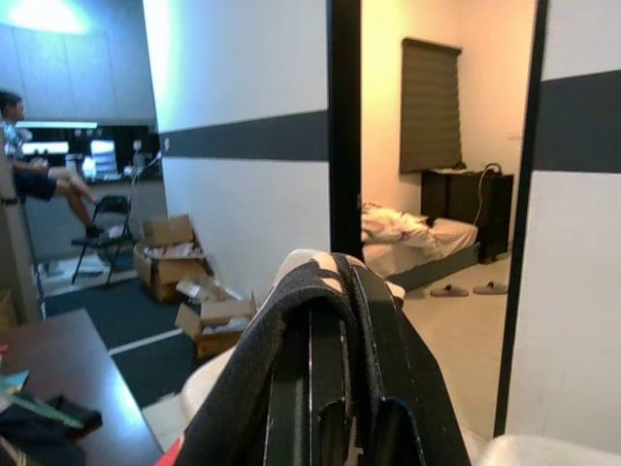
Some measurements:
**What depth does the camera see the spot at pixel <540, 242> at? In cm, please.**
The depth is 96.5 centimeters.

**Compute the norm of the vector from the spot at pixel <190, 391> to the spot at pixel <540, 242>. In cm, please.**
Estimated: 95.7 centimeters.

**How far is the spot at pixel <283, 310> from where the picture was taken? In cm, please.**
Depth: 7.6 centimeters.

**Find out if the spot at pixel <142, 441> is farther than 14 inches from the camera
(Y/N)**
Y

